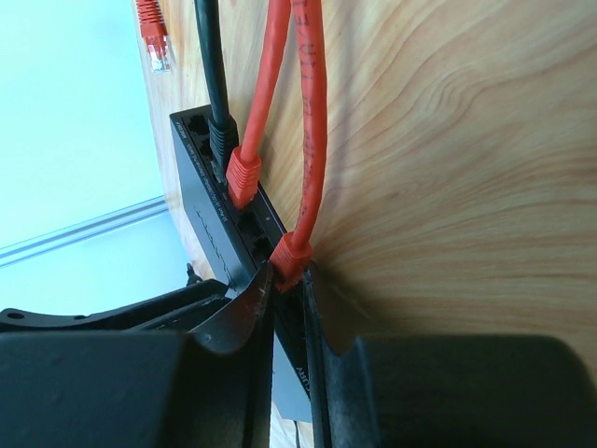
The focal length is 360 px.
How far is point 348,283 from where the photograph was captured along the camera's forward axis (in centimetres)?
12.9

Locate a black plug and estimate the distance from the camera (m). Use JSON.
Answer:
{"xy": [221, 140], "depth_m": 0.142}

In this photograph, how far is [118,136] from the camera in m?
0.505

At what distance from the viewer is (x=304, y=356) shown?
0.467 ft

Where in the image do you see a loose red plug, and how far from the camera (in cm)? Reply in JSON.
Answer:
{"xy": [151, 37], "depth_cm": 22.3}

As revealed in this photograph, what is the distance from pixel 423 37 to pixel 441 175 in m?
0.026

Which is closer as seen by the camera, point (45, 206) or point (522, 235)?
point (522, 235)

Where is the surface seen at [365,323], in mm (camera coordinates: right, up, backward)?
(17, -24, -84)

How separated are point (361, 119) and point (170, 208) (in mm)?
717

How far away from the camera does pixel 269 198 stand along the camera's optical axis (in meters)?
0.169

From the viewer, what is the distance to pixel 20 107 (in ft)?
1.234

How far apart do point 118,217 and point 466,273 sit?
2.601 feet

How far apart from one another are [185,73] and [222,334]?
199 mm

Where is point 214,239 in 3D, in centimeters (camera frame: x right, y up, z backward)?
(-4.3, -0.9, -19.4)

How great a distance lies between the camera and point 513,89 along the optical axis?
5.4 cm

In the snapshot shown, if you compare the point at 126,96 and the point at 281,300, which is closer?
the point at 281,300

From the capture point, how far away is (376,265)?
108 mm

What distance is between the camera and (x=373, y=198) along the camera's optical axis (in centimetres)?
9.6

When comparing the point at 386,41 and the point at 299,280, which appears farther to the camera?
the point at 299,280
